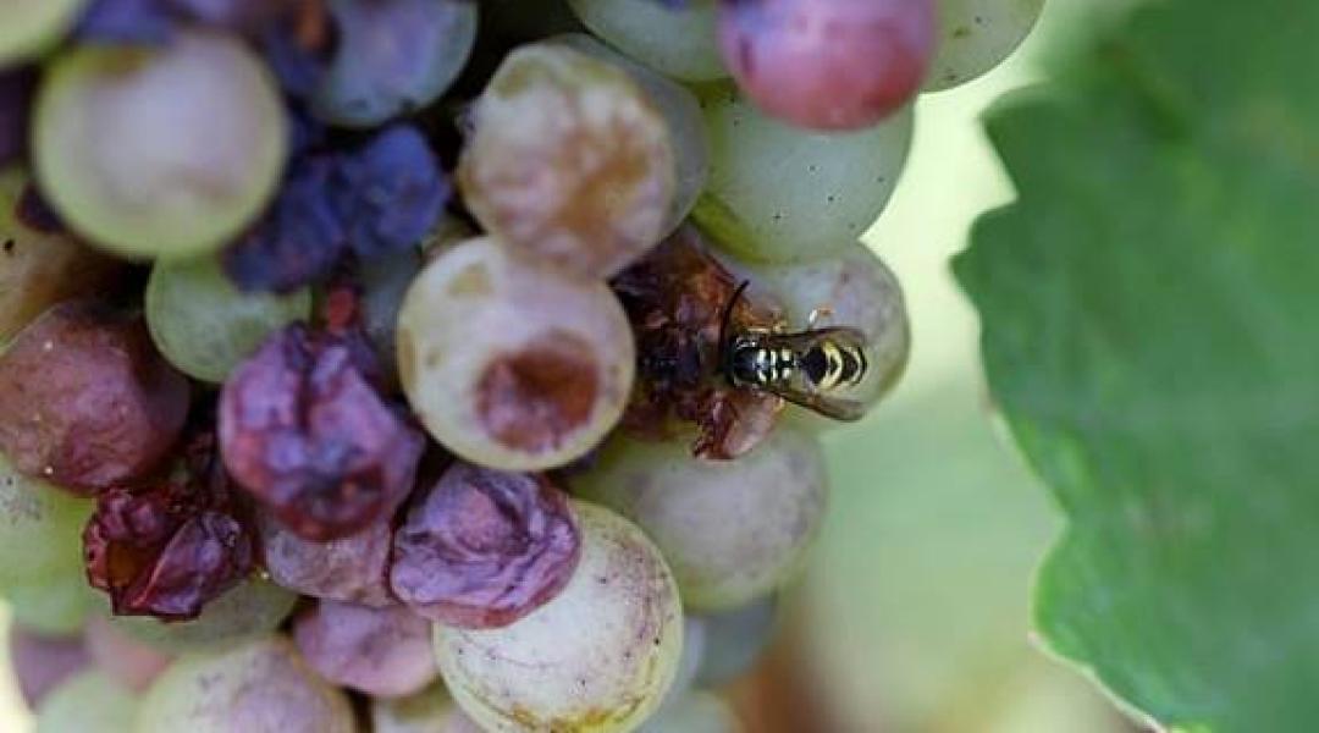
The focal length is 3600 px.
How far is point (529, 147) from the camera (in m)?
0.225
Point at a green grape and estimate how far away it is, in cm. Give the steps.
Position in the image: (160, 143)
Endpoints: (33, 150), (286, 134)
Apparent size = √((286 − 33)² + (150 − 134)²) = 254 px
True size ≈ 1.5 cm
Distance = focal length × true size ÷ apparent size = 3600 × 1.5 ÷ 254 = 21.3 cm
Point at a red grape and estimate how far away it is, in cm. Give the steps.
Position in the image: (484, 547)
Endpoints: (391, 579), (574, 518)
Apparent size = √((574 − 391)² + (579 − 518)²) = 193 px
True size ≈ 1.3 cm
Distance = focal length × true size ÷ apparent size = 3600 × 1.3 ÷ 193 = 24.2 cm
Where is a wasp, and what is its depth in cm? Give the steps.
Position in the image: (796, 363)
Endpoints: (719, 339), (860, 382)
Apparent size = √((860 − 719)² + (382 − 339)²) = 147 px
True size ≈ 1.1 cm
Distance = focal length × true size ÷ apparent size = 3600 × 1.1 ÷ 147 = 26.9 cm
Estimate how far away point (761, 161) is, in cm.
25.8
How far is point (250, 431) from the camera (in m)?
0.225
